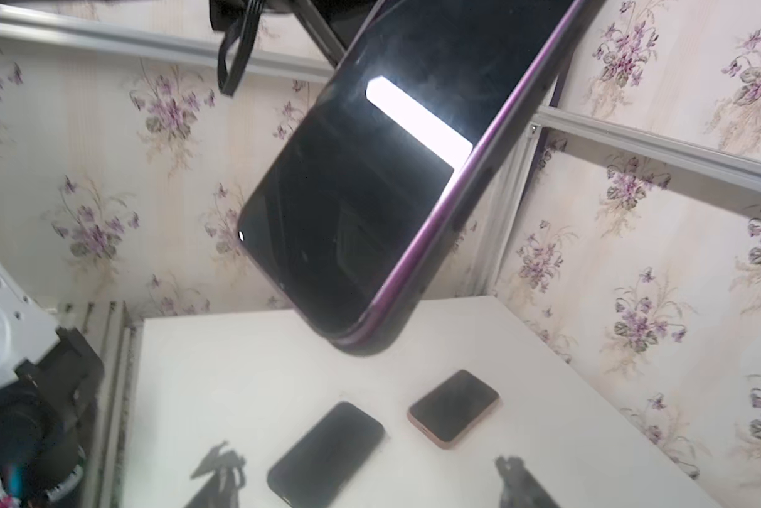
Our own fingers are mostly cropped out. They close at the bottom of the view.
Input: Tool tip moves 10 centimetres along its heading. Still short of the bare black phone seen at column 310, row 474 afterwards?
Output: Yes
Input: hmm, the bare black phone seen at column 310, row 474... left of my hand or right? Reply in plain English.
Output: To line up with the bare black phone seen at column 310, row 474, the gripper must shift left.
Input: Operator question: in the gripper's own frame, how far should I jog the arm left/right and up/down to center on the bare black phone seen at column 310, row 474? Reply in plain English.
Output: To center the bare black phone seen at column 310, row 474 on the tool axis, the gripper moves 6.1 centimetres to the left and 33.7 centimetres down.
